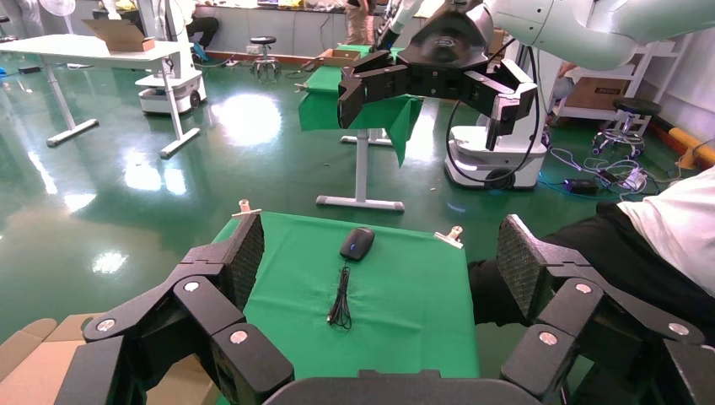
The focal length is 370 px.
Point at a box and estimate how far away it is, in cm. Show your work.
Pixel: (594, 94)
Edges: (595, 108), (598, 78)
Size in pixels = sqrt((598 - 595)^2 + (108 - 78)^2) = 30 px
Actual size ≈ 27.8 cm
Distance from the camera = focal length * actual size / size in pixels = 370 * 27.8 / 30 = 342.9 cm
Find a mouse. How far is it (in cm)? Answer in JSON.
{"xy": [361, 236], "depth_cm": 85.2}
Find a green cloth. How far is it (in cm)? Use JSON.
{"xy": [390, 114], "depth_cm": 169.9}
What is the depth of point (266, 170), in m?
2.82
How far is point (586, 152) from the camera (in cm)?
318.2
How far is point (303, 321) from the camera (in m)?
0.68
